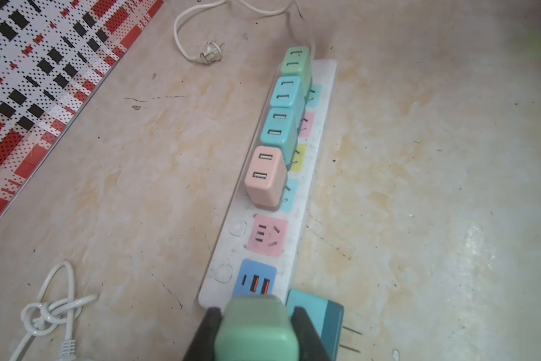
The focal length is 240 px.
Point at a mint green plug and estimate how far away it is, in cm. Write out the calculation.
Location: (257, 340)
Edges: (214, 346), (298, 349)
Apparent span = sqrt((298 - 214)**2 + (349 - 346)**2) = 84 px
True span ~ 2.6 cm
Distance from the camera = focal length * true span / apparent span = 240 * 2.6 / 84 = 7.4 cm
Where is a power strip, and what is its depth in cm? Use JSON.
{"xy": [280, 224], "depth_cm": 22.3}
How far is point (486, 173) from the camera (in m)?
0.220
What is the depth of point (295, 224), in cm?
22.0
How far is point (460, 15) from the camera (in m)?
0.312
